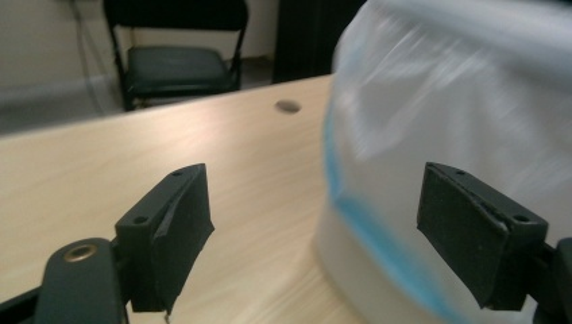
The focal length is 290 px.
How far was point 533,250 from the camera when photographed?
64 millimetres

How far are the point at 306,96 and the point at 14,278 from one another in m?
0.510

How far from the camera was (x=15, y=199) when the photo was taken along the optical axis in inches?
12.37

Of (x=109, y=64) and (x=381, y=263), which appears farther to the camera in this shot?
(x=109, y=64)

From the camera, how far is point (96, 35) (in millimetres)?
1246

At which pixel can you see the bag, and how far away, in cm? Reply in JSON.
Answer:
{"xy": [432, 101], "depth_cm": 14.3}

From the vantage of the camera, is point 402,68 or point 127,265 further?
point 402,68

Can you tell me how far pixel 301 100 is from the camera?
59.3 centimetres

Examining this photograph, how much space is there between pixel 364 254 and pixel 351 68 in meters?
0.145

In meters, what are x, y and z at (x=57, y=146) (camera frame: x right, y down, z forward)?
(-0.304, -0.021, 0.386)

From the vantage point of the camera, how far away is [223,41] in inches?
63.97

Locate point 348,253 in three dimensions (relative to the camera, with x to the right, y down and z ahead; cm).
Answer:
(5.5, 8.0, 25.7)

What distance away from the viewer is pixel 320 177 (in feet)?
1.372

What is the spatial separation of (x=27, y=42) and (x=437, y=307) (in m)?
1.565

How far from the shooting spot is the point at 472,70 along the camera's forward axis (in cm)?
12.9

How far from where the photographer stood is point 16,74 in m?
1.184

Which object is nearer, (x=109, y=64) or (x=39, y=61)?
(x=39, y=61)

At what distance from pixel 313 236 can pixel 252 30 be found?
67.62 inches
